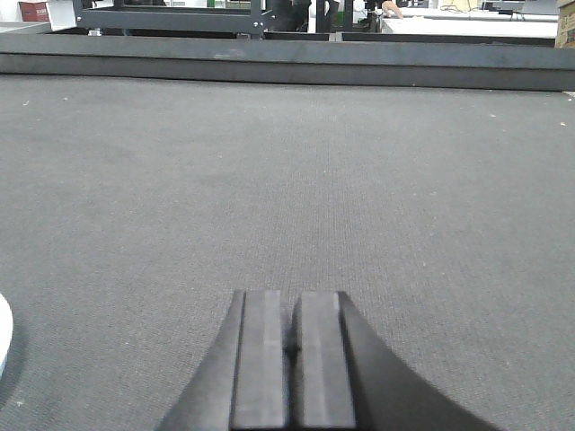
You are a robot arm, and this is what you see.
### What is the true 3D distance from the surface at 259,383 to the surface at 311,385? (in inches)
roughly 0.4 in

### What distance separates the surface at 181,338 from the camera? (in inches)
About 11.5 in from the camera.

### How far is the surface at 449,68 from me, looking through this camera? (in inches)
36.0 in.

